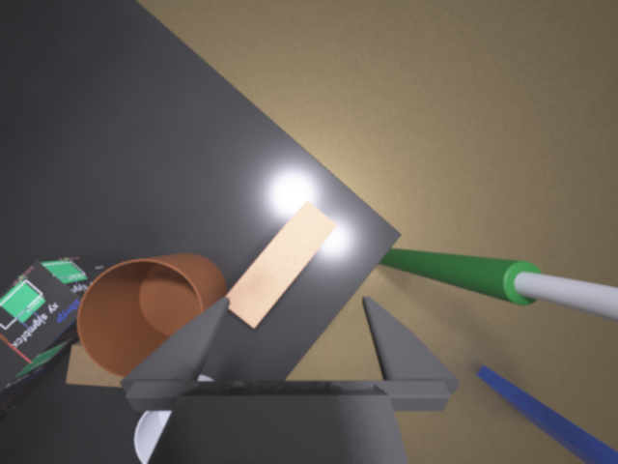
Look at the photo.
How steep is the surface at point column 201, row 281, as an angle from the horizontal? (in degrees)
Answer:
90°
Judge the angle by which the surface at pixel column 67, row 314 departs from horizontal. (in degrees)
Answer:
0°
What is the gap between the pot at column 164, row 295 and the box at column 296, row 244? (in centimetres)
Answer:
0.7cm
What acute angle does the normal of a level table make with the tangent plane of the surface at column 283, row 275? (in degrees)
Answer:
90°
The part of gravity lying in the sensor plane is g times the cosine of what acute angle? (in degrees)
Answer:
84°
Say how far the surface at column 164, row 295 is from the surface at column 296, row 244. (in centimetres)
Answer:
26.0cm
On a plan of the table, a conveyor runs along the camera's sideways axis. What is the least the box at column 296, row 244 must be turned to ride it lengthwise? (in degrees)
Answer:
50°
